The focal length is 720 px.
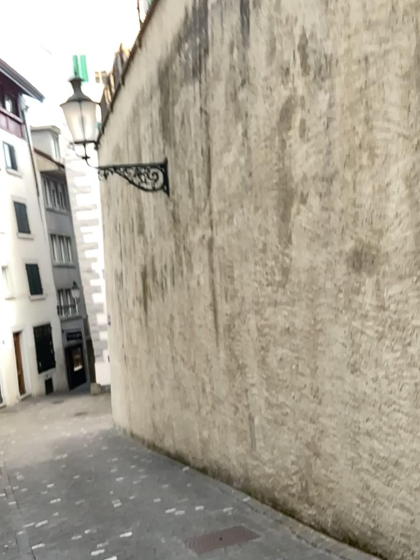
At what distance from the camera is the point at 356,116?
3.89 meters

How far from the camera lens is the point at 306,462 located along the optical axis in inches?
192

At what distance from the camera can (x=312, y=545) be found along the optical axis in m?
4.54

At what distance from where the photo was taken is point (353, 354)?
4.06m

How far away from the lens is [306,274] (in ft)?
15.3

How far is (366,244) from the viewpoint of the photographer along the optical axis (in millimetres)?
3830

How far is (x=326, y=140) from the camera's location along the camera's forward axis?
4277mm

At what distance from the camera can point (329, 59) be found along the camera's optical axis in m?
4.19

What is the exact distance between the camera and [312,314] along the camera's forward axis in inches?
180

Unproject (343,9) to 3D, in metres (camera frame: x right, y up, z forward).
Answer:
(0.74, 1.50, 4.01)
